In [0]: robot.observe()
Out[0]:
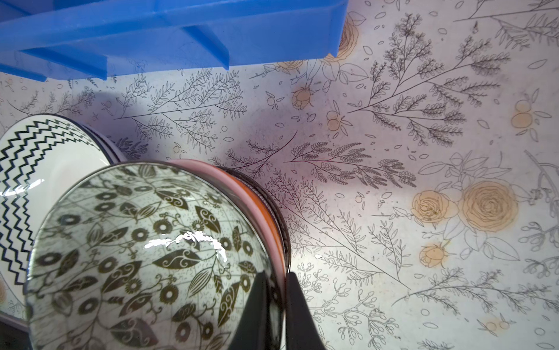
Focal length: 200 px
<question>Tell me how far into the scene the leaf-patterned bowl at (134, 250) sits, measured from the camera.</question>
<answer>around 13.2 cm</answer>
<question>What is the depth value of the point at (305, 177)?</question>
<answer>around 19.4 cm</answer>
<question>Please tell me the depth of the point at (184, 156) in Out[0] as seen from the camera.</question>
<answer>around 22.2 cm</answer>
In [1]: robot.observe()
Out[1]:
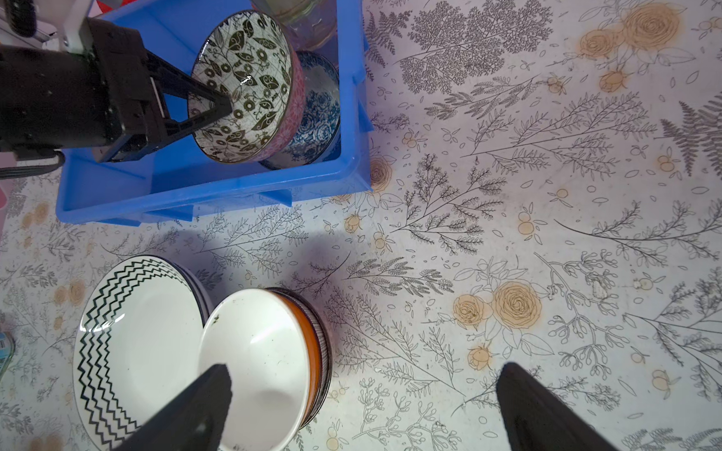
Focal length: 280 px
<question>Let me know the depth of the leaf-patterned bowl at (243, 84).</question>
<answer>around 27.3 cm</answer>
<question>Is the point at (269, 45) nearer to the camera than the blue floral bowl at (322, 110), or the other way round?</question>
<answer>the point at (269, 45)</answer>
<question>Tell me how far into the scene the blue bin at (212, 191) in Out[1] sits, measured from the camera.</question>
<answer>around 25.0 cm</answer>
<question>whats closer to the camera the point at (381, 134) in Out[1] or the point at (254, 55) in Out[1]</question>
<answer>the point at (254, 55) in Out[1]</answer>
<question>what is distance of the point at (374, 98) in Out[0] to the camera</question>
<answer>around 17.6 cm</answer>
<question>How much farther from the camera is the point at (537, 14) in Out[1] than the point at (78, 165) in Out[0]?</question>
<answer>4.8 cm</answer>
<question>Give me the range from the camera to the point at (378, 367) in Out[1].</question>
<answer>around 27.8 cm</answer>
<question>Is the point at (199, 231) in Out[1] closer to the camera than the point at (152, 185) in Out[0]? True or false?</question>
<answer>false</answer>
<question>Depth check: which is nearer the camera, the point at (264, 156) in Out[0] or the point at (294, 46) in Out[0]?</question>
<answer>the point at (294, 46) in Out[0]</answer>
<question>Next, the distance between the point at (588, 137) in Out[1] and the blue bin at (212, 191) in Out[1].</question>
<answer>around 34.3 cm</answer>
